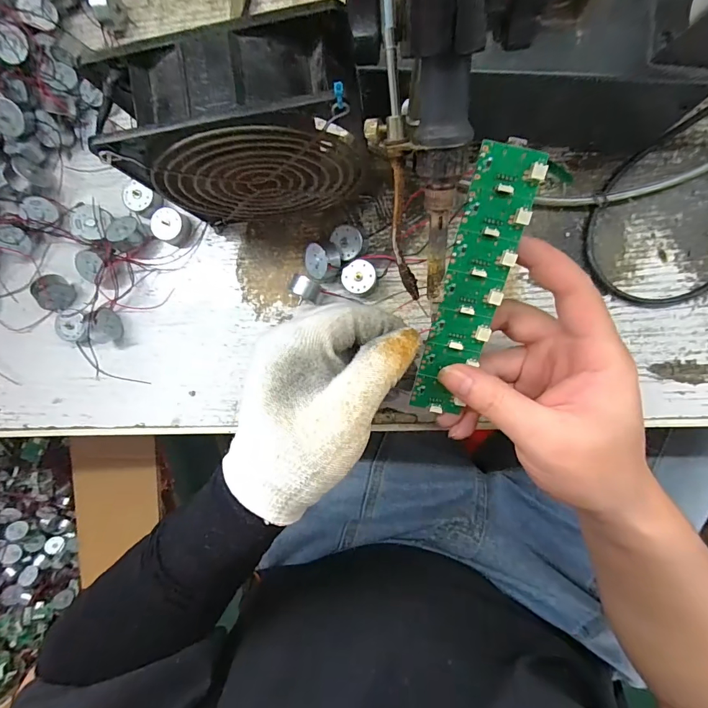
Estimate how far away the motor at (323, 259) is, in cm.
27.0
